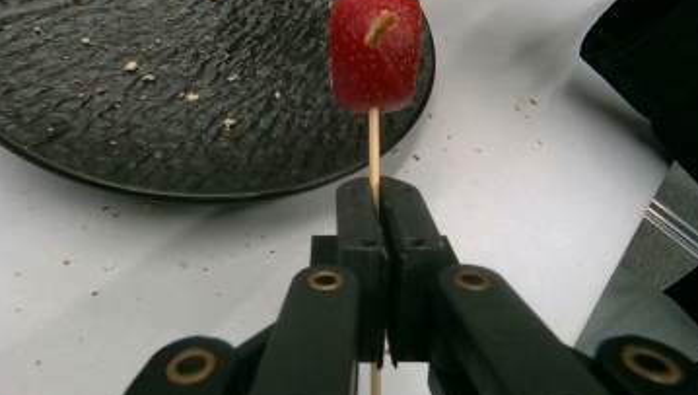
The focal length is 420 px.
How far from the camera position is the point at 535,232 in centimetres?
19.0

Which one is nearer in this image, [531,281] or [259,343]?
[259,343]

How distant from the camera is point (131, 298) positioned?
0.134m

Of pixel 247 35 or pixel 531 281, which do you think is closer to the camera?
pixel 531 281

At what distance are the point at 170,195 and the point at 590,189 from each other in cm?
19.4

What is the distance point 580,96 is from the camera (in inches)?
9.95

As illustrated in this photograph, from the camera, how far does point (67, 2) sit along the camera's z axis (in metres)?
0.176

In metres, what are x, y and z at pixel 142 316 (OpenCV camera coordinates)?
(-0.066, 0.038, 0.132)

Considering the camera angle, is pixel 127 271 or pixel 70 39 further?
pixel 70 39

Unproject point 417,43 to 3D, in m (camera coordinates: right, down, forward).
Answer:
(0.015, -0.035, 0.096)

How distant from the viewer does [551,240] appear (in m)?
0.190

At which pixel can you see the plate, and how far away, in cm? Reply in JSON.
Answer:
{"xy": [111, 102], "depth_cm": 15.6}

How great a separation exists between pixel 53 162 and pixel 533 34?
0.277 m

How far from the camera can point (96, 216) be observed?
0.145m

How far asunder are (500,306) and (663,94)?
203mm

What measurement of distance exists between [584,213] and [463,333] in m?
0.170

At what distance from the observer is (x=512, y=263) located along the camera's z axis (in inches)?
7.02

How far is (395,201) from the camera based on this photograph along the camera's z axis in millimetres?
95
